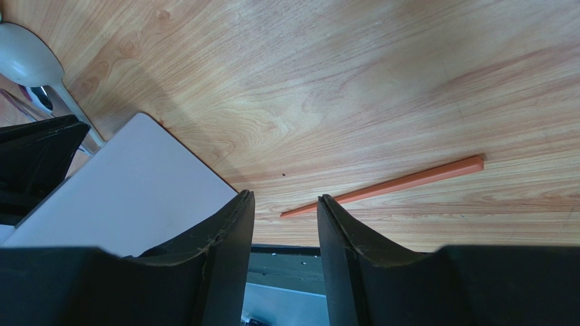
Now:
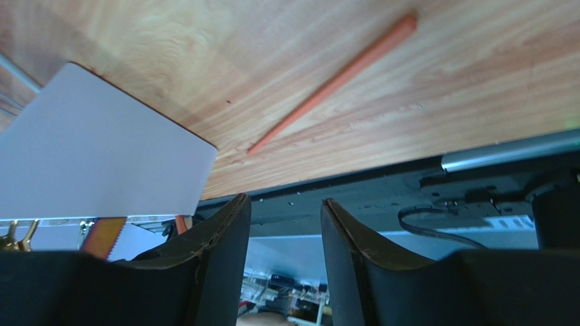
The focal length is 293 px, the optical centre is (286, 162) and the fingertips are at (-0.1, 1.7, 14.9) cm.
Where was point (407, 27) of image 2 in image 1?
[476, 165]
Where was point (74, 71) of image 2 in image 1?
[145, 121]
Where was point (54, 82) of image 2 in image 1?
[126, 129]
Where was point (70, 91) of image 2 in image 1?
[139, 139]
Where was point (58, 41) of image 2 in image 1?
[141, 96]
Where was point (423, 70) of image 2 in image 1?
[475, 193]
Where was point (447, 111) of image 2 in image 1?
[485, 225]
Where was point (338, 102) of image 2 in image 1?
[388, 198]
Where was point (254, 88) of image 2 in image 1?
[314, 170]
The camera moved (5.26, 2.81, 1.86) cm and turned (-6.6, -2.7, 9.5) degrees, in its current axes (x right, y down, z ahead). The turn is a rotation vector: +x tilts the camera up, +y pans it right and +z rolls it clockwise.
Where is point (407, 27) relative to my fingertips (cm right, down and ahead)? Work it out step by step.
In image 1: (476, 165)
Lens distortion: small
With the camera's turn undone = (476, 165) rotated by (6.6, 2.7, -9.5) degrees = (494, 97)
Parallax in x = 494 - 407 = 87 px
Pixels from centre = 494 - 286 = 208 px
Depth = (focal length * move right - pixels from centre * move ahead) / parallax = (293 * 5.26 - 208 * 1.86) / 87 = (1541.18 - 386.88) / 87 = 1154.3 / 87 = 13.3 cm
Right of the camera = (x - centre x) * depth / focal length = (407 - 286) * 13.3 / 293 = 5.5 cm
Down from the camera = (y - centre y) * depth / focal length = (27 - 162) * 13.3 / 293 = -6.1 cm
From the fingertips = (right, down, depth) - fingertips = (5.5, -6.1, 13.3) - (-0.1, 1.7, 14.9) = (5.6, -7.8, -1.6) cm
Between the fingers? no
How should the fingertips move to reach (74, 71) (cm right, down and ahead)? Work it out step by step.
In image 1: (145, 121)
Lens distortion: small
With the camera's turn undone = (145, 121) rotated by (6.6, 2.7, -9.5) degrees = (152, 110)
Parallax in x = 152 - 74 = 78 px
Pixels from centre = 152 - 286 = -134 px
Depth = (focal length * move right - pixels from centre * move ahead) / parallax = (293 * 5.26 - (-134) * 1.86) / 78 = (1541.18 - (-249.24)) / 78 = 1790.42 / 78 = 23.0 cm
Right of the camera ≈ -16.9 cm
Down from the camera ≈ -7.2 cm
From the fingertips = (right, down, depth) - fingertips = (-16.9, -7.2, 23.0) - (-0.1, 1.7, 14.9) = (-16.8, -8.9, 8.1) cm
Between the fingers? no
